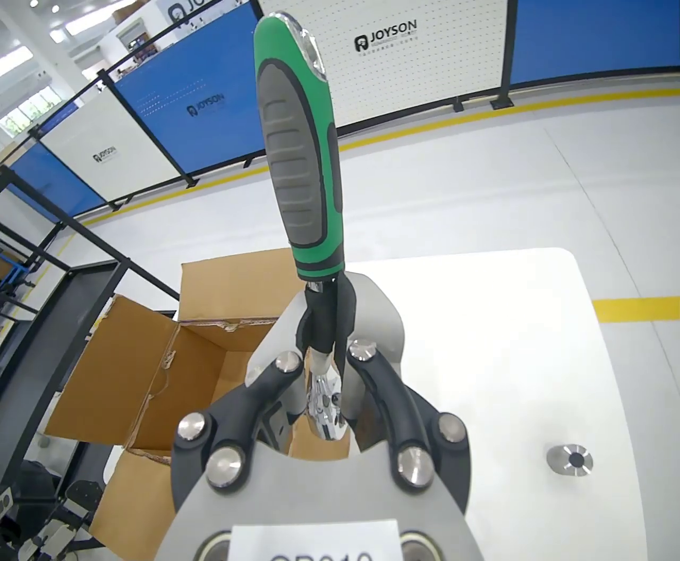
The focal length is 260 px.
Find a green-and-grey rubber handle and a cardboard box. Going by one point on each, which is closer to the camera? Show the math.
Green-and-grey rubber handle: at (294, 94), depth ≈ 7.5 cm
Cardboard box: at (147, 368), depth ≈ 45.7 cm
Compare the depths: 7.5 < 45.7
Closer to the camera: green-and-grey rubber handle
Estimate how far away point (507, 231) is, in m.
1.258
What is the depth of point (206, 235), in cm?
205.4
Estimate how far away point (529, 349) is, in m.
0.417
